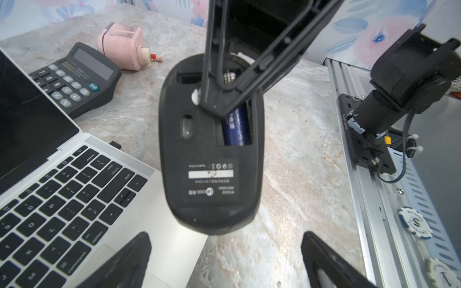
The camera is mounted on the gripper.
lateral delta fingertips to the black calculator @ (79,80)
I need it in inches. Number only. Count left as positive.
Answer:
9.4
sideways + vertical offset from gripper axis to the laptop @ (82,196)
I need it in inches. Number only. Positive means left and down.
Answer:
6.3, 1.5
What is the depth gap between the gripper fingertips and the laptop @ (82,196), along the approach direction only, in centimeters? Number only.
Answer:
7.4
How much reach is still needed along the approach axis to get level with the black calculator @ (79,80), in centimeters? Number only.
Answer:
21.6
